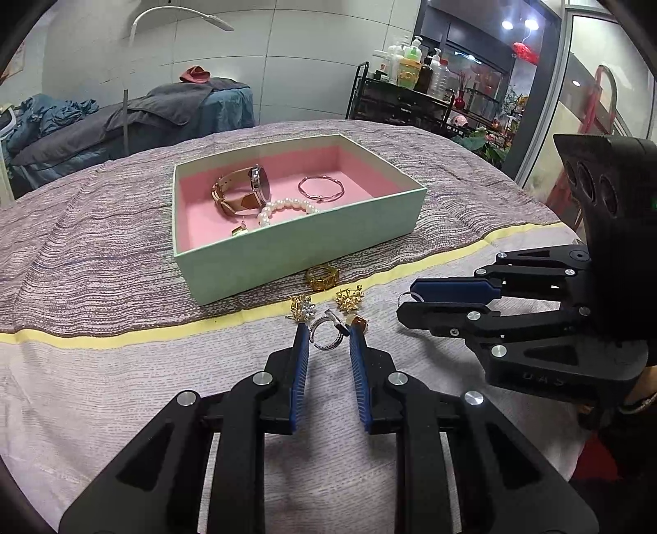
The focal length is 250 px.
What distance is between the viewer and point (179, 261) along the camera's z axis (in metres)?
0.127

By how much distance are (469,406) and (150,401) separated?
0.510 feet

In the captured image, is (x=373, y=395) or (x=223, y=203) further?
(x=223, y=203)

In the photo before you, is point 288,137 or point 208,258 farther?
point 288,137

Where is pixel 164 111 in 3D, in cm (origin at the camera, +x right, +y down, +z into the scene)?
(-52.6, -49.6, 57.5)

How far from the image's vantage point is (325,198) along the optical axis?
0.259m

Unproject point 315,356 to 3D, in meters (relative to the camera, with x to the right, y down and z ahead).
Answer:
(-0.007, 0.054, 0.143)

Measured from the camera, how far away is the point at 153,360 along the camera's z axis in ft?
0.405

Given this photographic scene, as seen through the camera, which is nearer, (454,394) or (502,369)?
(502,369)

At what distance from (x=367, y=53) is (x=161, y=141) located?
3.546ft

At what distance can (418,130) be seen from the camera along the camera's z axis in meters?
0.522

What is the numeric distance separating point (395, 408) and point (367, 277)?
5.10 inches

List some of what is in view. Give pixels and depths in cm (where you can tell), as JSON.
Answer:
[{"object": "mint box", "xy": [312, 251], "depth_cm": 17.9}, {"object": "pearl bracelet", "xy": [288, 206]}, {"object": "bangle", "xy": [320, 187]}, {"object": "watch", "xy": [246, 189]}, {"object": "gold ring", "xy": [322, 277]}, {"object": "silver stone ring", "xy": [325, 332]}]

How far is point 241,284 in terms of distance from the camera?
166 mm

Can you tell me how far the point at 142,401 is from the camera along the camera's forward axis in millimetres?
100

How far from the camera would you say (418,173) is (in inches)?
13.02

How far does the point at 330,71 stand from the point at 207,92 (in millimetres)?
724

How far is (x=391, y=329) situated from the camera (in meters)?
0.158
